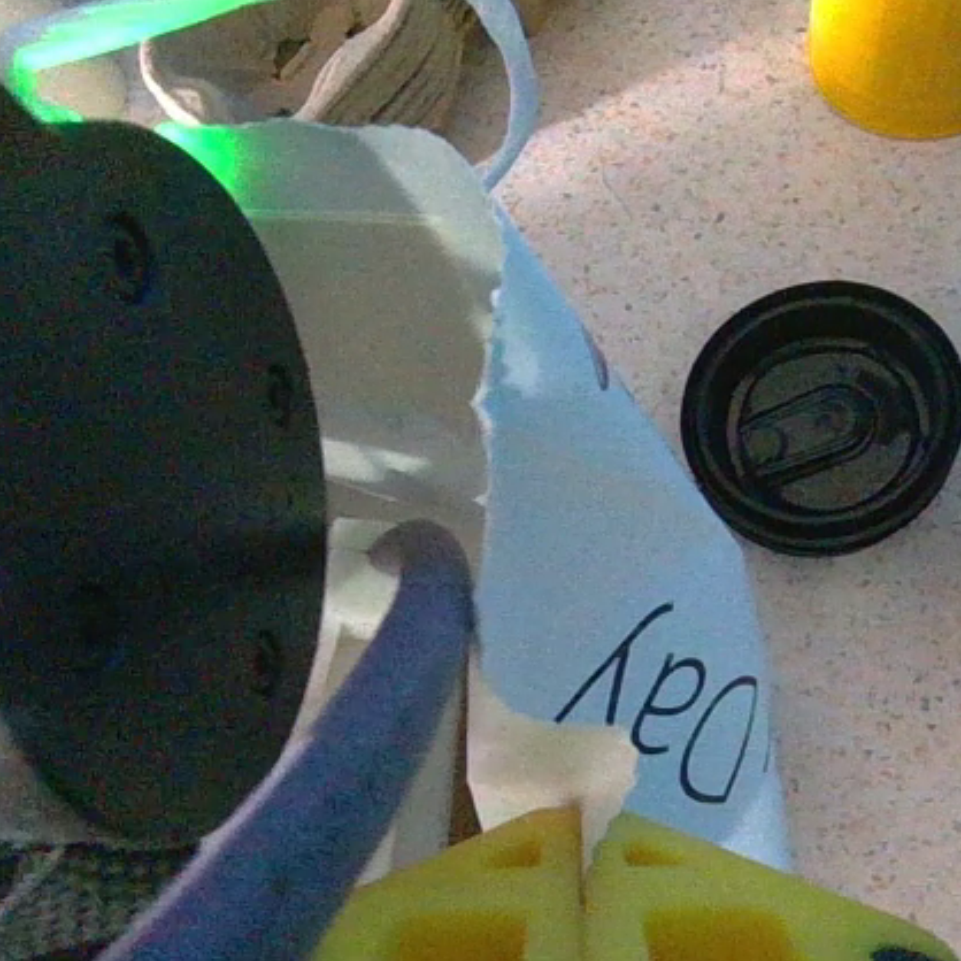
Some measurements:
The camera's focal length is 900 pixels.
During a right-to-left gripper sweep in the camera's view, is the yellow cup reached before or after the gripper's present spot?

before

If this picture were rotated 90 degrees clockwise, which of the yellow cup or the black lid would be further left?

the black lid

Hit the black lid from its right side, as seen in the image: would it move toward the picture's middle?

yes

